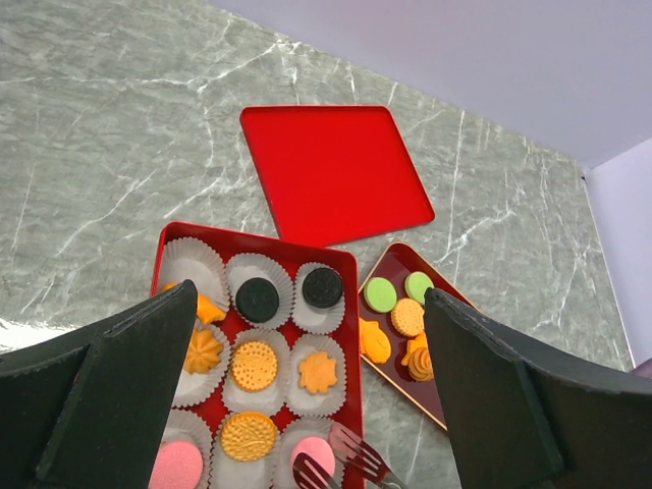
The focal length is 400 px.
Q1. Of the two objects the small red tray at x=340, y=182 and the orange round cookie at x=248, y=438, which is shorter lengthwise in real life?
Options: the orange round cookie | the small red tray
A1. the orange round cookie

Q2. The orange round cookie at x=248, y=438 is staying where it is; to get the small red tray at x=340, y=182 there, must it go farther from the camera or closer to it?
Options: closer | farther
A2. closer

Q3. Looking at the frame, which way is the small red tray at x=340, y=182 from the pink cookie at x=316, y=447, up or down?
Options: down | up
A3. up

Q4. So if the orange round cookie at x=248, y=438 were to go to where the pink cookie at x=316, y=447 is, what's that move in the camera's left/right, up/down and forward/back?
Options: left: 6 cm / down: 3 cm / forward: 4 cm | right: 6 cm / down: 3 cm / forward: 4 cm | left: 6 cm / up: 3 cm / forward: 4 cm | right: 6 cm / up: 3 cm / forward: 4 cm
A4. right: 6 cm / down: 3 cm / forward: 4 cm

